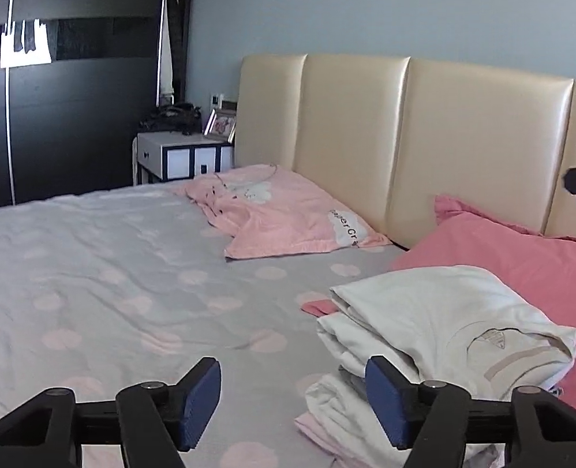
<question>What is the direct line distance between the light pink patterned pillow @ (281, 213) and the cream padded headboard @ (467, 139)?
[a] 0.749 metres [b] 1.050 metres [c] 0.534 metres [d] 1.473 metres</question>
<answer>[c] 0.534 metres</answer>
<question>what is distance of the white nightstand @ (183, 157) to the camera
[a] 2.635 metres [b] 1.811 metres</question>
<answer>[b] 1.811 metres</answer>
<question>Which is farther away in this picture, the grey dotted bed @ (33, 295) or the cream padded headboard @ (467, 139)?
[a] the cream padded headboard [b] the grey dotted bed</question>
<answer>[a] the cream padded headboard</answer>
<question>Depth of the dark sliding wardrobe @ (28, 51) from the viewer?
[a] 1.864 metres [b] 1.075 metres</question>
<answer>[a] 1.864 metres</answer>
<question>What's the spatial distance between the dark sliding wardrobe @ (28, 51) and the grey dotted bed @ (33, 295)?
[a] 2.610 metres [b] 3.848 metres [c] 1.770 metres</question>
<answer>[c] 1.770 metres</answer>
<question>What is the distance between the camera and the spot at pixel (9, 71)?
[a] 1.839 metres [b] 1.145 metres</question>
<answer>[a] 1.839 metres</answer>
<question>Estimate the camera's range to the spot at pixel (325, 450).
[a] 0.494 metres [b] 0.257 metres [c] 0.949 metres</question>
<answer>[a] 0.494 metres</answer>
